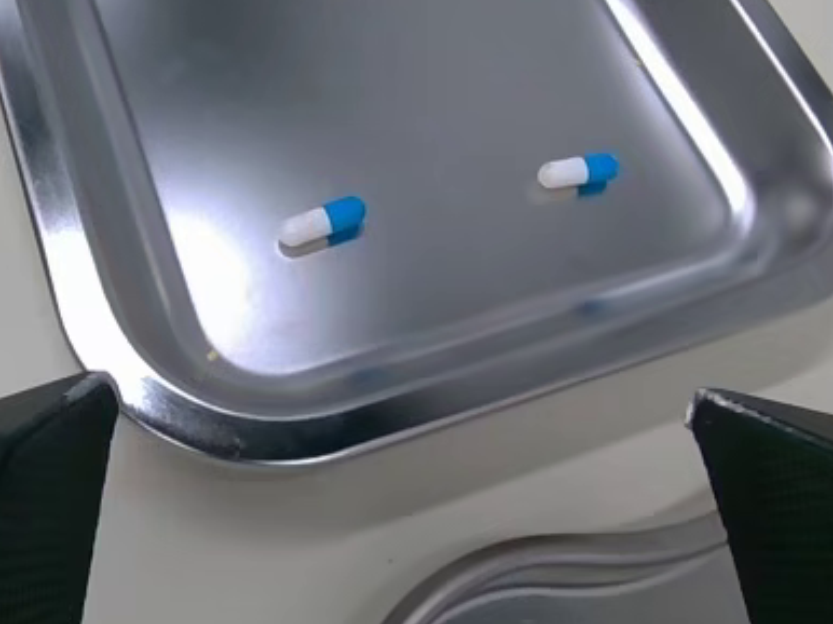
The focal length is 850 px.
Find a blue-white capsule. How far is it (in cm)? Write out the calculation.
Pixel: (331, 223)
Edges: (279, 232), (366, 212)
Apparent size = sqrt((366 - 279)^2 + (232 - 212)^2) = 89 px
Actual size ≈ 2.2 cm
Distance = focal length * actual size / apparent size = 850 * 2.2 / 89 = 21.0 cm
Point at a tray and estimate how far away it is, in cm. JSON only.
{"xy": [240, 93], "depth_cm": 22.8}
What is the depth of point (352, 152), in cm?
22.6
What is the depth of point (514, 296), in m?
0.213
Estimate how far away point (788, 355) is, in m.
0.221
